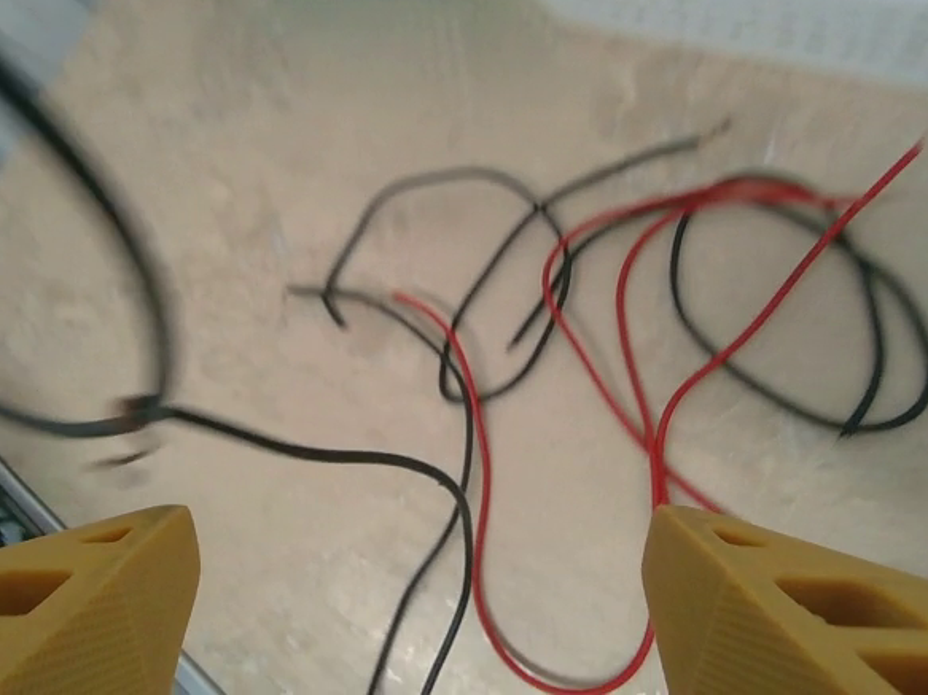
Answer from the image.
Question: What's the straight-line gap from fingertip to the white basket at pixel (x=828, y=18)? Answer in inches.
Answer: 9.3 inches

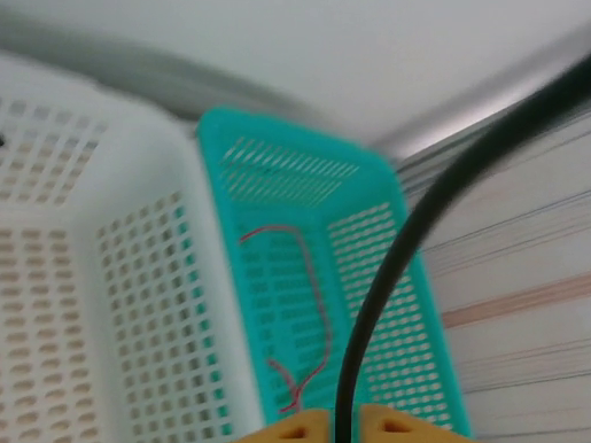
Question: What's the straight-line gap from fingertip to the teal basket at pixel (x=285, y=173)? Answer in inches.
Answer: 14.0 inches

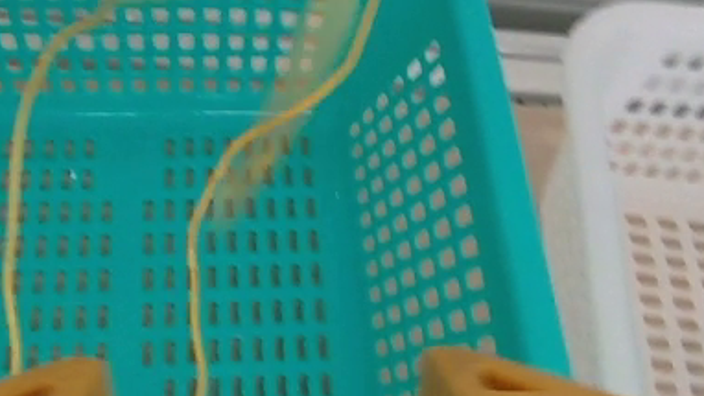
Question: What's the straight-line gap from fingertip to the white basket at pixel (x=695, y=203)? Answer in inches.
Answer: 12.8 inches

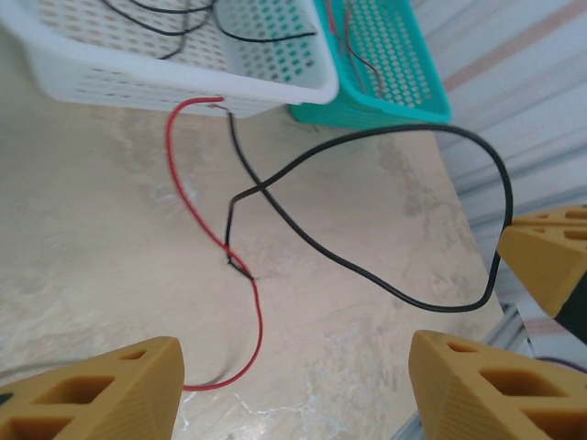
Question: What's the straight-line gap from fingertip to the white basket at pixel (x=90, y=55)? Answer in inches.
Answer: 7.3 inches

